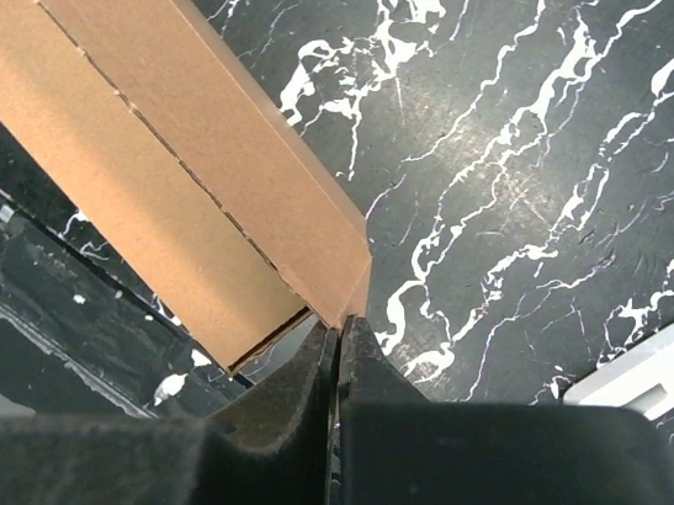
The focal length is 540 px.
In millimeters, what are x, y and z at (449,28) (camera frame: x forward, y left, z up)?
(340, -72, 143)

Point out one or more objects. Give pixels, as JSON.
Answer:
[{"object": "paper box", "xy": [154, 150]}]

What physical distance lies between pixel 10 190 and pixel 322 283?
31.3 cm

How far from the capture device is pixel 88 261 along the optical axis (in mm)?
383

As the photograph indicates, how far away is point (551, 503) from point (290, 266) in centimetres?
12.1

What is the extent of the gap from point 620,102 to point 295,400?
34.1 centimetres

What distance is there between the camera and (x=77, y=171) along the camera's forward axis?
173 mm

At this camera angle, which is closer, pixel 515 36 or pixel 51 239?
pixel 515 36

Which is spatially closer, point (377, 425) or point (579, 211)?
point (377, 425)

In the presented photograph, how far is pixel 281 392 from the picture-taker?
90 millimetres

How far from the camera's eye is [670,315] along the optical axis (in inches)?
14.13

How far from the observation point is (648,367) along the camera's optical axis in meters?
0.339

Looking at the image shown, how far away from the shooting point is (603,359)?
367 mm

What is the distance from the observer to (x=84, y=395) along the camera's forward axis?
0.395 metres

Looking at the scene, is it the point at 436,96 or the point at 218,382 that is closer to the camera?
the point at 436,96

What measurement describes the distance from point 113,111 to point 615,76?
310 mm

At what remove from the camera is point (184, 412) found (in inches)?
15.53

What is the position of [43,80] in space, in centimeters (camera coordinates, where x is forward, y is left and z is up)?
(16.4, 8.7, 5.1)
